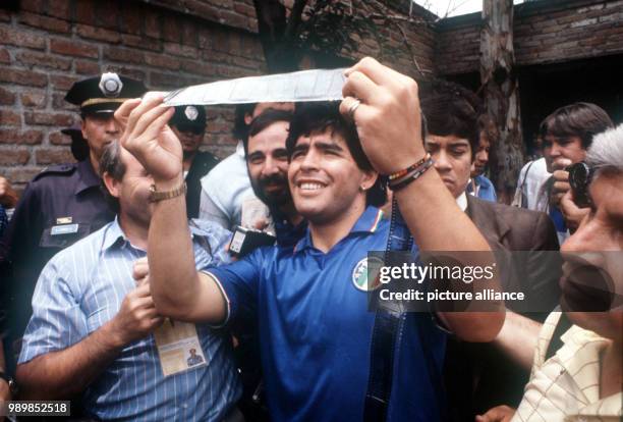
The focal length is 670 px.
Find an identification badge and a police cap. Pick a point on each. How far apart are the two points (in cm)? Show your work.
Identification badge: pixel (178, 347), depth ≈ 142.2 cm
Police cap: pixel (104, 93), depth ≈ 203.9 cm
Offset in the image plane ≈ 73.0 cm
Depth offset = 203.9 - 142.2 = 61.7 cm
Distance = √(offset in the image plane² + depth offset²) = √(73.0² + 61.7²) = 95.6 cm
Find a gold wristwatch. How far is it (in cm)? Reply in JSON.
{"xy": [166, 193], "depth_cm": 128.2}
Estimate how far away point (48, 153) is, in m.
2.319
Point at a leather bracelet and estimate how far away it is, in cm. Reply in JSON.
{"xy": [411, 176], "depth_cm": 104.3}
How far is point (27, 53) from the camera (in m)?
2.219
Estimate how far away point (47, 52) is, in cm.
227.7
